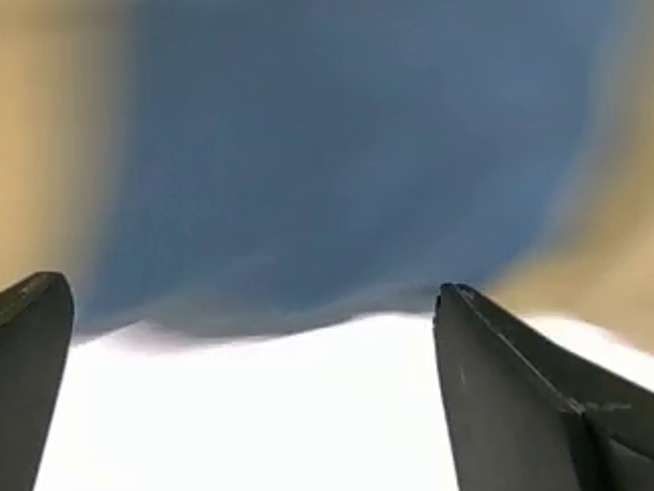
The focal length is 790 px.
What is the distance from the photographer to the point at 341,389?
37.2 centimetres

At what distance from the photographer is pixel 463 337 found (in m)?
0.129

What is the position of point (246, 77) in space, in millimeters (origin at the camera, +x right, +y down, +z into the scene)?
(-27, -56, 258)

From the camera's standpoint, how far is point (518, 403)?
10.0 centimetres

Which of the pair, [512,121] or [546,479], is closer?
[546,479]

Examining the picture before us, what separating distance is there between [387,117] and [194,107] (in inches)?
2.76

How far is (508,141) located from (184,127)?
0.127 metres

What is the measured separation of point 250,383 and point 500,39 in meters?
0.181

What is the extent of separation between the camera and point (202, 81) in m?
0.254

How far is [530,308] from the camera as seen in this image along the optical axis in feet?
1.179

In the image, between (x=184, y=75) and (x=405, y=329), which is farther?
(x=405, y=329)

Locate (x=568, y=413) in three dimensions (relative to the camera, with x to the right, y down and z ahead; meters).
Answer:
(0.025, 0.017, 0.085)

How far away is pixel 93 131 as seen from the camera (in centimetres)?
25.2

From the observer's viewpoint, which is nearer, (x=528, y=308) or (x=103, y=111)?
(x=103, y=111)

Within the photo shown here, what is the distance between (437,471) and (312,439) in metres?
0.078

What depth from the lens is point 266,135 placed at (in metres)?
0.269

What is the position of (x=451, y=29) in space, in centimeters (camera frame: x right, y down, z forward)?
(4.4, -7.7, 27.5)

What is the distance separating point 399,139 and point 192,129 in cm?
7.6

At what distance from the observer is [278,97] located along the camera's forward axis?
0.867 ft

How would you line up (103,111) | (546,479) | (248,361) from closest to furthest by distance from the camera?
1. (546,479)
2. (103,111)
3. (248,361)

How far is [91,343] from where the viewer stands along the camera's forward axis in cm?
31.8

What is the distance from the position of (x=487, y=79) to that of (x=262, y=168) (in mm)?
90

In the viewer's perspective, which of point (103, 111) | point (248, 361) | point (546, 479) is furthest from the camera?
point (248, 361)
